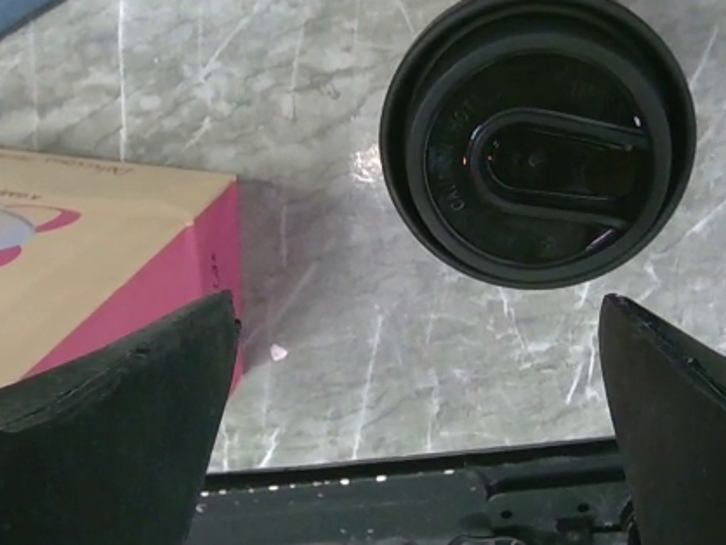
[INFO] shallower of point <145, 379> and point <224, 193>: point <145, 379>
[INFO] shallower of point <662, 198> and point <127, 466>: point <127, 466>
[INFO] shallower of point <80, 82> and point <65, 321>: point <65, 321>
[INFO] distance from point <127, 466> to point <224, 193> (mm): 204
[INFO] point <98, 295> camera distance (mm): 209
